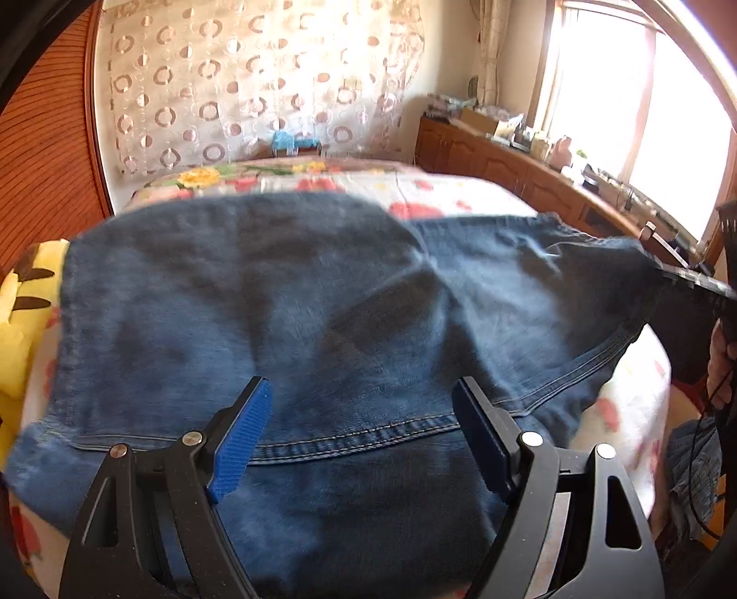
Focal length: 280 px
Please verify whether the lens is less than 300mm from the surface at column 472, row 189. no
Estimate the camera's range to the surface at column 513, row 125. 1380mm
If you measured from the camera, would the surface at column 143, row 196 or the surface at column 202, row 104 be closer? the surface at column 143, row 196
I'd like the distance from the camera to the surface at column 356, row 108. 1647mm
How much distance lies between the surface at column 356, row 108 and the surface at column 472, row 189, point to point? 1734mm
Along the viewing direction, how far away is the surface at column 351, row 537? 86mm
